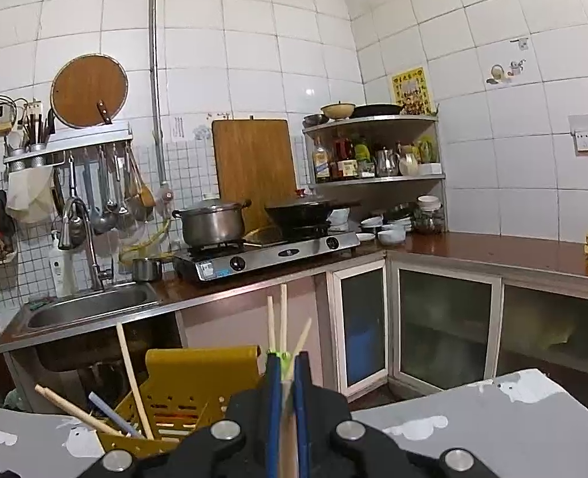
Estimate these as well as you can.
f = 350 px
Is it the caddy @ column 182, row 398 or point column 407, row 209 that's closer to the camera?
the caddy @ column 182, row 398
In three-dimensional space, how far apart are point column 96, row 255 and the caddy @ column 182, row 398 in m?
1.30 meters
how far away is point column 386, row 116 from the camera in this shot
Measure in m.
1.71 meters
